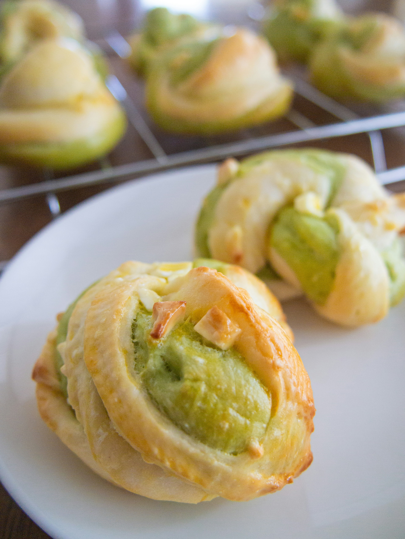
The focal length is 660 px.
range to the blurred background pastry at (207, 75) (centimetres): 30.6
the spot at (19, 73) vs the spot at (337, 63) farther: spot at (337, 63)
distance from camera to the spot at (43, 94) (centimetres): 29.0
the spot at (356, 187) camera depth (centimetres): 24.4
